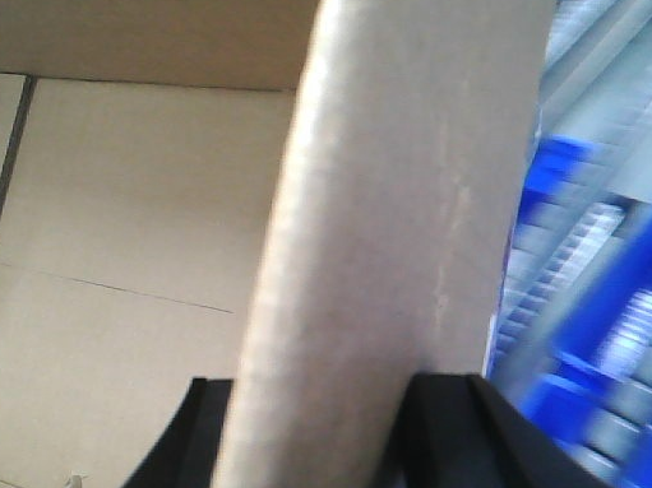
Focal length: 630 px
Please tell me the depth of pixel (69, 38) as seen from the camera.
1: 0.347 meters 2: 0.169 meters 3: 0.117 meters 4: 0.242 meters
1
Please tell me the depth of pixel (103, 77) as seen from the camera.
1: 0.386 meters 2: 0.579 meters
1
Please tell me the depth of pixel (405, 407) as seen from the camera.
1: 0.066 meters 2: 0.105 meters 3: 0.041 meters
2
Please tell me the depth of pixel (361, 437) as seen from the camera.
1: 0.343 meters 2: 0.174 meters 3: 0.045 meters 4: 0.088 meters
4
